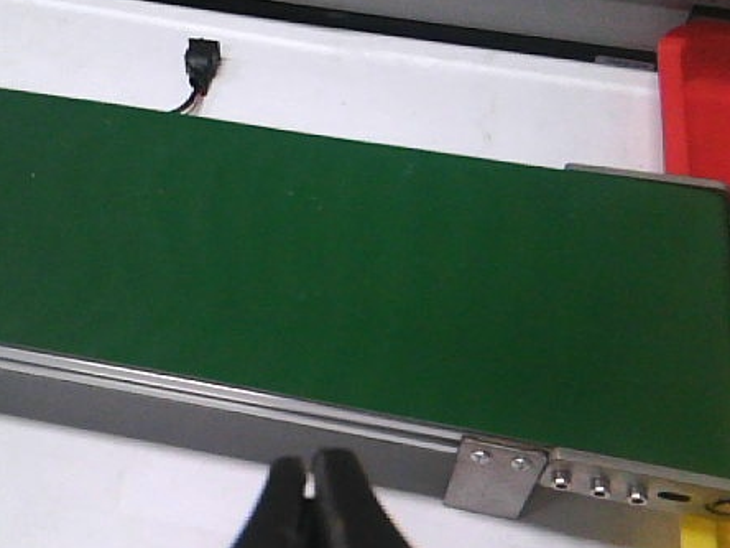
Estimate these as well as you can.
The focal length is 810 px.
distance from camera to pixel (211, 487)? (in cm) Approx. 37.1 cm.
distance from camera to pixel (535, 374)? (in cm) Approx. 33.6 cm.
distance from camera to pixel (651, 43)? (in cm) Approx. 55.1 cm.
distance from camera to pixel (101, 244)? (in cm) Approx. 36.2 cm.
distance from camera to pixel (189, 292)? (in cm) Approx. 35.0 cm.
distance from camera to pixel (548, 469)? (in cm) Approx. 32.1 cm.
